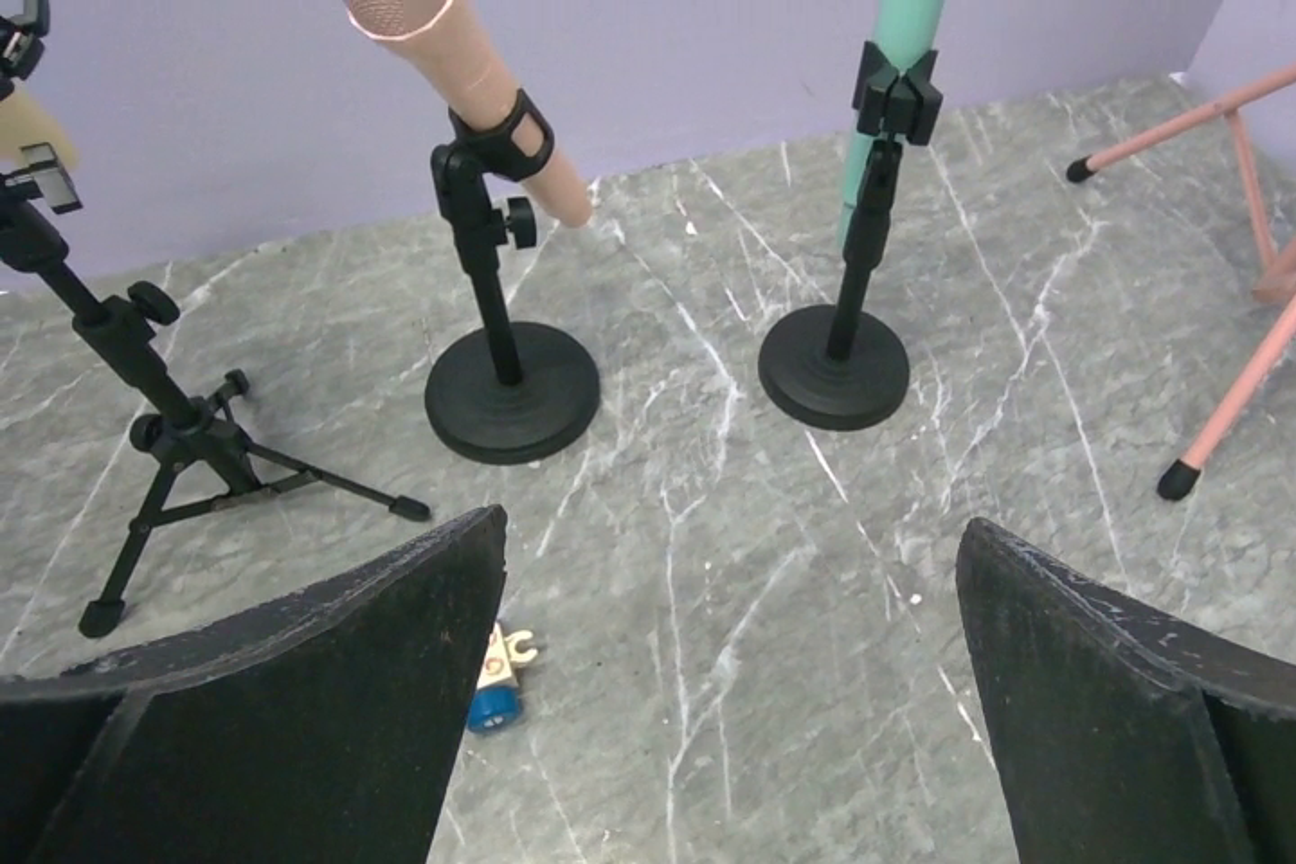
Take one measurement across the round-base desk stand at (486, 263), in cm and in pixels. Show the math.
True size ≈ 20.8 cm
Opposite edges: (458, 117), (526, 462)
Apparent size = √((526 − 458)² + (462 − 117)²) = 352 px
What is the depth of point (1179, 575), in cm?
49.8
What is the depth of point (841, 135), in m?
0.744
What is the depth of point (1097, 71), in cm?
83.0
